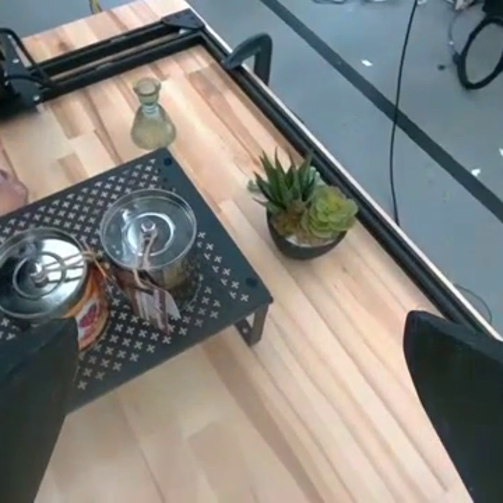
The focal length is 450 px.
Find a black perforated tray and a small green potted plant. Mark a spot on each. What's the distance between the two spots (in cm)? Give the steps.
Black perforated tray: pixel (133, 348), depth ≈ 39.7 cm
Small green potted plant: pixel (310, 211), depth ≈ 53.4 cm
Difference in the image plane ≈ 23.1 cm
Depth difference = 53.4 - 39.7 = 13.7 cm
Distance = √(difference in the image plane² + depth difference²) = √(23.1² + 13.7²) = 26.9 cm
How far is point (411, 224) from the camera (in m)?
1.707
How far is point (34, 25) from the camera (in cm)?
241.8
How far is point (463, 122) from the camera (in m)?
1.961
